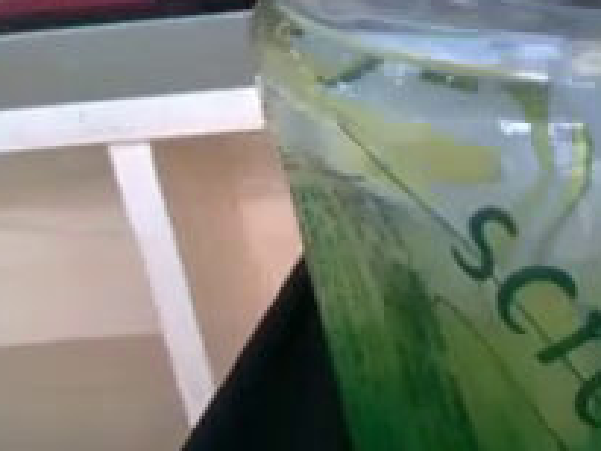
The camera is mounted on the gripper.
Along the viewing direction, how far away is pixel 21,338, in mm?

Roughly 580 millimetres

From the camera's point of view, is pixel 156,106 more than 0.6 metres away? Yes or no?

No

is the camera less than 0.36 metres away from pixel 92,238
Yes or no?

No

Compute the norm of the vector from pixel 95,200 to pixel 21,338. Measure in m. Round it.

Roughly 0.11 metres

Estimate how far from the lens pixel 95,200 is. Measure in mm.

Roughly 521 millimetres

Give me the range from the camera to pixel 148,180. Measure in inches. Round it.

Roughly 17 inches

